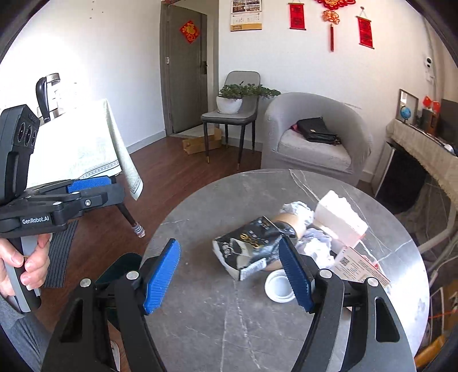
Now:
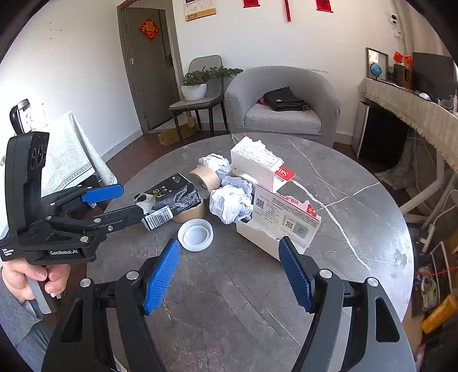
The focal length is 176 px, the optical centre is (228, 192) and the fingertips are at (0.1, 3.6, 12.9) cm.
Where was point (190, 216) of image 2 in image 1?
[275, 266]
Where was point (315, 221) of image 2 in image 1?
[386, 282]
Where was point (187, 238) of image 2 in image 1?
[273, 289]
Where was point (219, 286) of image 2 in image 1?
[305, 334]
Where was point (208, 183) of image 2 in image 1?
[299, 235]
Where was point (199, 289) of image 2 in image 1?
[287, 339]
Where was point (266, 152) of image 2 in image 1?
[352, 213]
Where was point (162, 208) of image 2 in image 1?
[259, 260]
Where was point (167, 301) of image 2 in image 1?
[255, 352]
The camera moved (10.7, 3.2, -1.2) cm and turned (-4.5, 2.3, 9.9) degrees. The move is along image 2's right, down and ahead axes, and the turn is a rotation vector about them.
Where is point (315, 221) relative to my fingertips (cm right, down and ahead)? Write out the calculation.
In image 1: (386, 282)
Lens distortion: too large to triangulate
Depth by eye ≈ 13.8 cm
Right of the camera ≈ 7.6 cm
Down from the camera ≈ 2.5 cm
Offset = (right, down, depth) - fingertips = (7.6, 2.5, 13.8) - (0.1, 3.6, 12.9) = (7.5, -1.1, 0.9) cm
If I closed now, would that point be between the fingertips? no
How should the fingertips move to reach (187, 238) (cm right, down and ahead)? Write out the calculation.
In image 1: (273, 289)
Lens distortion: too large to triangulate
Depth by eye ≈ 19.5 cm
Right of the camera ≈ -4.7 cm
Down from the camera ≈ 5.3 cm
Offset = (right, down, depth) - fingertips = (-4.7, 5.3, 19.5) - (0.1, 3.6, 12.9) = (-4.8, 1.7, 6.6) cm
If I closed now, would that point be between the fingertips? no
